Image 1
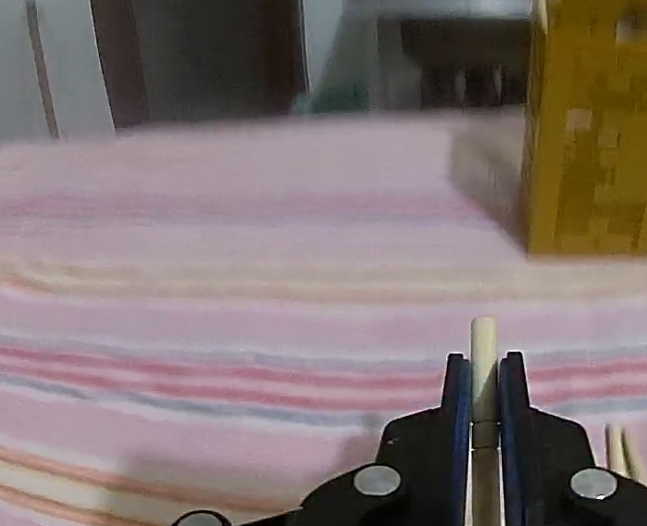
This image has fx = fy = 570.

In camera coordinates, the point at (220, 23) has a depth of 1543 mm.
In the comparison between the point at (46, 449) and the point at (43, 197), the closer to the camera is the point at (46, 449).
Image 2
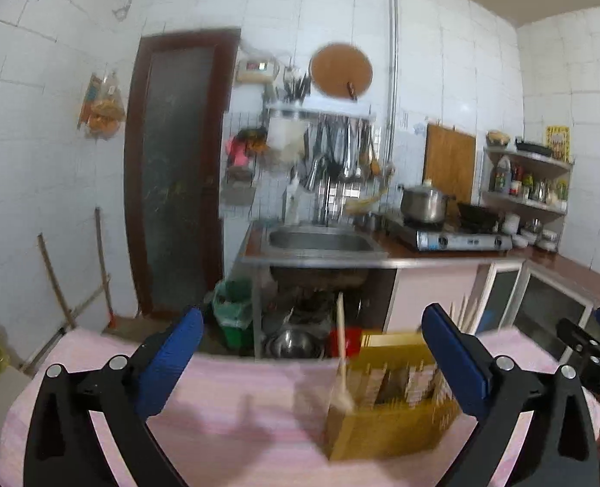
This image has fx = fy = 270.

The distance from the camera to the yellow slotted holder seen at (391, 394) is 284 mm.
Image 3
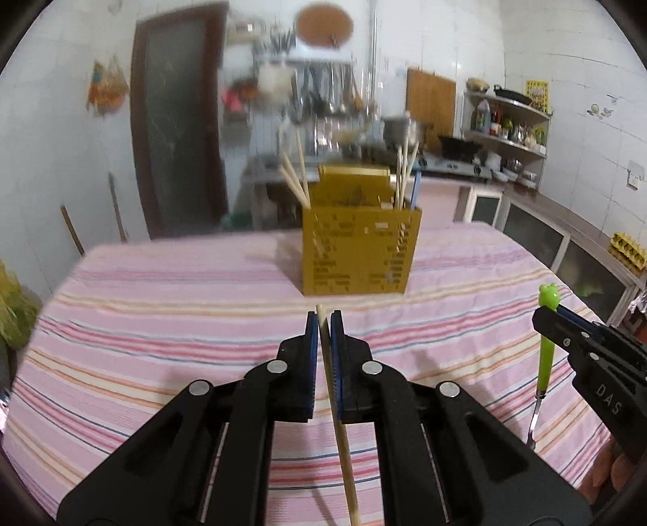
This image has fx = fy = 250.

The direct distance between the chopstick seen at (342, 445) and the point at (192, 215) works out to 1752 mm.
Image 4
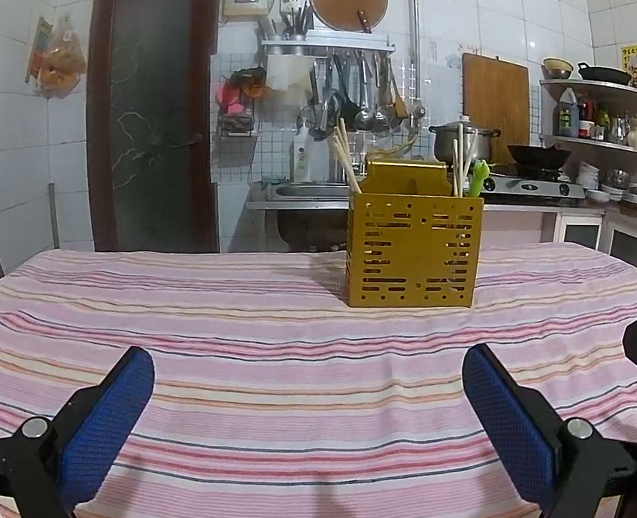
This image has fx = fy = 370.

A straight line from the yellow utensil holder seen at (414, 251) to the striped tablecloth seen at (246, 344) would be 206 mm long.
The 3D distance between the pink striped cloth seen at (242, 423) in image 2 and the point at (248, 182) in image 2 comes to 1132 mm.
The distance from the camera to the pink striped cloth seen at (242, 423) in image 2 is 305 mm.
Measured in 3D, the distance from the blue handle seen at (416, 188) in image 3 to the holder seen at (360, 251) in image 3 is 115 mm.
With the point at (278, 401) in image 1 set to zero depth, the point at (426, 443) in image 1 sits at -157 mm.
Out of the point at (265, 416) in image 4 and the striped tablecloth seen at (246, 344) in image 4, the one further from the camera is the striped tablecloth seen at (246, 344) in image 4.
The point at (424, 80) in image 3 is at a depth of 1311 mm.
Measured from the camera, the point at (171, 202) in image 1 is 390 mm away.
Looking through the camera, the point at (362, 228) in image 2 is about 1451 mm away.
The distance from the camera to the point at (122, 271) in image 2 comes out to 1494 mm.
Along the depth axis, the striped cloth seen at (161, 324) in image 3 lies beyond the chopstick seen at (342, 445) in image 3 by 172 mm.
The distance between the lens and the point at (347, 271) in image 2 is 1100 mm.
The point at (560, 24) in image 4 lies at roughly 1596 mm from the camera.
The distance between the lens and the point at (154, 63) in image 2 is 1141 mm.
